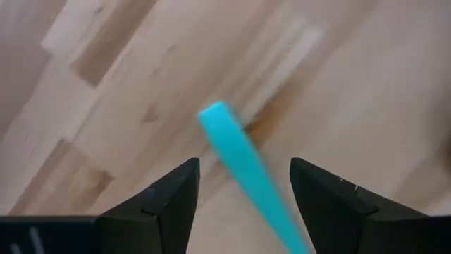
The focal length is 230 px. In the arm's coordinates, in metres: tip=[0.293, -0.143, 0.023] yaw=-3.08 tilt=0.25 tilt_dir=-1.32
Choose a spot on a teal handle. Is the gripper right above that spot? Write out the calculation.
Teal handle: pixel (234, 147)
Going straight down, the gripper lands at: (246, 155)
Error right in the image ≈ -0.008 m
Error up in the image ≈ 0.004 m
Image right, in the arm's axes = (cos(yaw), sin(yaw)) = (cos(-3.08), sin(-3.08)) = (-0.998, -0.062)
Image up, in the arm's axes = (-sin(yaw), cos(yaw)) = (0.062, -0.998)
Move = error right · image right + error up · image up = -0.008 · (-0.998, -0.062) + 0.004 · (0.062, -0.998) = (0.008, -0.003) m
Goal = tip + move = (0.293, -0.143) + (0.008, -0.003) = (0.301, -0.146) m
Distance to move = √(0.008² + (-0.003)²) = 0.009 m
Lined up (within 0.02 m)? 0.009 < 0.02, so yes
